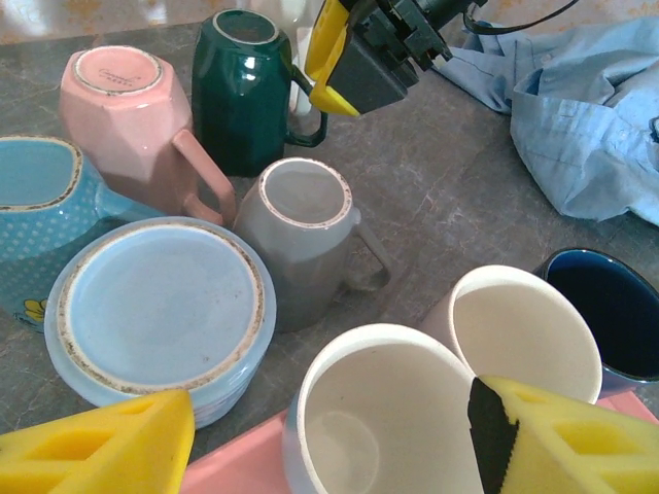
Operator: Leaving out the nearer of the dark blue mug located at (616, 303) and the light blue mug located at (58, 205) to the camera, is the dark blue mug located at (616, 303) the one left?
Robot: yes
Operator: Measuring distance in pixels from the image's bottom edge, which of the pale mug located at (125, 107) or the light blue mug located at (58, 205) is closer?
Robot: the light blue mug
Operator: If you stood in front of the camera looking at it, would the dark blue mug located at (616, 303) be on your right?
Robot: no
Operator: If the dark blue mug located at (616, 303) rolls and bumps the white mug located at (507, 323), does the white mug located at (507, 323) get pushed left or right as the camera sees it?
Robot: left
Operator: If I tell someone standing where the camera is to look left of the white mug located at (507, 323) to find the dark green mug located at (243, 69), is that correct advice?
Robot: yes
Operator: If the gripper swept sideways toward the dark green mug located at (243, 69), which of its sides, left or right, would the gripper reach first, as seen from the camera?
Robot: right
